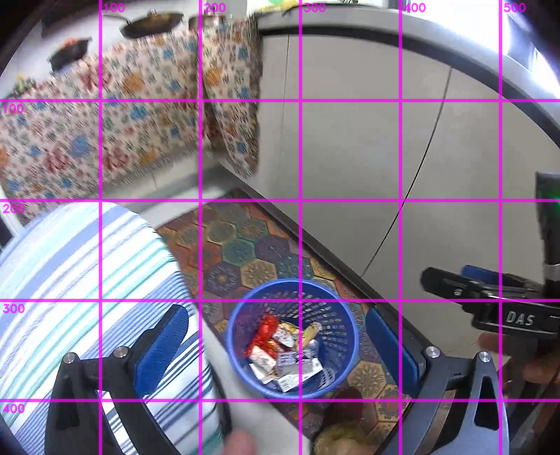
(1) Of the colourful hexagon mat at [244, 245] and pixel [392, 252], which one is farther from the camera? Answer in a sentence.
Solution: In this photo, of pixel [392, 252] and the colourful hexagon mat at [244, 245], the more distant one is the colourful hexagon mat at [244, 245].
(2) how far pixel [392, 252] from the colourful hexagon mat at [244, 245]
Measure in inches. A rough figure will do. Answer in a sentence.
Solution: Going straight from pixel [392, 252] to the colourful hexagon mat at [244, 245] covers 21 inches.
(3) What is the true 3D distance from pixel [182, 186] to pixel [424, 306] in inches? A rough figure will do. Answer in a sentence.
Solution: A string stretched from pixel [182, 186] to pixel [424, 306] would measure 45 inches.
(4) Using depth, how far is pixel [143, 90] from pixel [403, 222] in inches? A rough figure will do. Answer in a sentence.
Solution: Going straight from pixel [143, 90] to pixel [403, 222] covers 37 inches.
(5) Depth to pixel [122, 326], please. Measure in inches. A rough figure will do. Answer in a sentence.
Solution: In camera coordinates, pixel [122, 326] has a depth of 7 inches.
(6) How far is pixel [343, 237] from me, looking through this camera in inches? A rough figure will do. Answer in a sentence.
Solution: From where the picture was taken, pixel [343, 237] is about 25 inches away.
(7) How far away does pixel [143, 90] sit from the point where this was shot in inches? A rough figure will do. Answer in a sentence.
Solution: The distance from the camera to pixel [143, 90] is 21 inches.
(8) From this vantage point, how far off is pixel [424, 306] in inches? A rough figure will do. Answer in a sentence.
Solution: From where the picture was taken, pixel [424, 306] is about 19 inches away.
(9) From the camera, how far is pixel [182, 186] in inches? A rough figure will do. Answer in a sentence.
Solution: From the look of it, pixel [182, 186] is 39 inches from the camera.
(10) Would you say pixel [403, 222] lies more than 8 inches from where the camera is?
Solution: yes
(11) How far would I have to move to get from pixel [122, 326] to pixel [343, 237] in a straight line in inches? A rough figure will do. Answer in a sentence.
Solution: The vector from pixel [122, 326] to pixel [343, 237] has a length of 24 inches.
